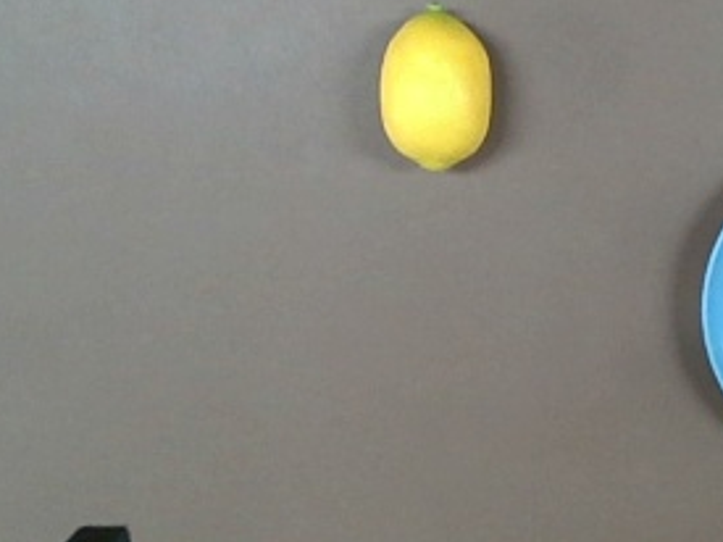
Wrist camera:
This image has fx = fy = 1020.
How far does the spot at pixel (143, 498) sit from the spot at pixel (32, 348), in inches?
From the spot at pixel (32, 348) to the spot at pixel (143, 498) it is 5 in.
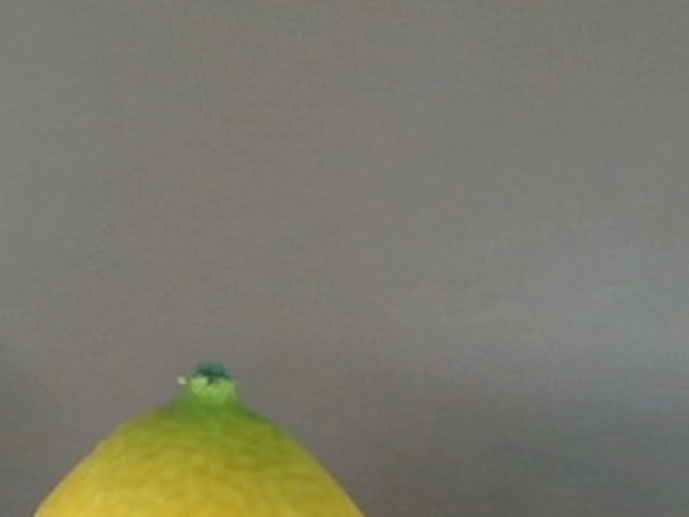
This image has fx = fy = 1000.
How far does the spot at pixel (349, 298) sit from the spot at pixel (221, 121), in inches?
From the spot at pixel (221, 121) to the spot at pixel (349, 298) it is 3 in.
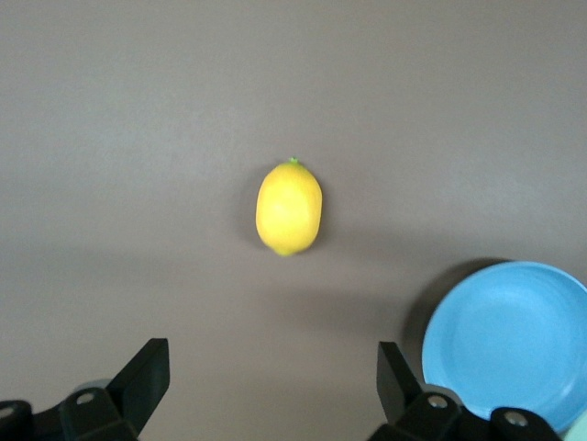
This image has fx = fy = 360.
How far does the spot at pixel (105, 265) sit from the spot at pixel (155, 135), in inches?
From the spot at pixel (155, 135) to the spot at pixel (105, 265) it is 6 in.
